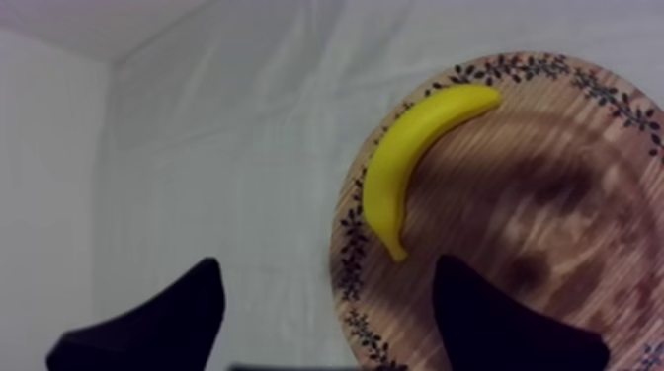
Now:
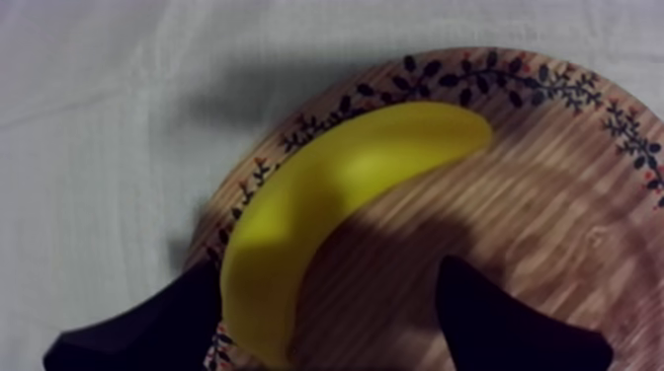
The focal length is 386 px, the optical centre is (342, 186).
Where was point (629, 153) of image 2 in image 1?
[594, 97]
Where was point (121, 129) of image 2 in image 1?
[299, 126]
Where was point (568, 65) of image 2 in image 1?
[545, 54]
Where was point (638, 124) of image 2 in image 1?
[597, 79]
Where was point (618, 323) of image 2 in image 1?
[615, 212]
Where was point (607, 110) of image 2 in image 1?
[574, 74]
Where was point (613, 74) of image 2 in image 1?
[583, 55]
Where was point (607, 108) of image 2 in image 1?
[574, 73]
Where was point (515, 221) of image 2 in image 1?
[527, 147]
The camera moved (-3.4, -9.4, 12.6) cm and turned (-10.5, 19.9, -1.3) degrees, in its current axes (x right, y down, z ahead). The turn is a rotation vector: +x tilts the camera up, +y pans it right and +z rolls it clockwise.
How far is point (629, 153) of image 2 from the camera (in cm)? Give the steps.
Same point in image 1: (594, 97)
Lens distortion: too large to triangulate
Depth by eye ~ 14.2 cm
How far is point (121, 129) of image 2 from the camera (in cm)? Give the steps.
Same point in image 1: (299, 126)
Lens distortion: too large to triangulate
Depth by eye ~ 19.7 cm
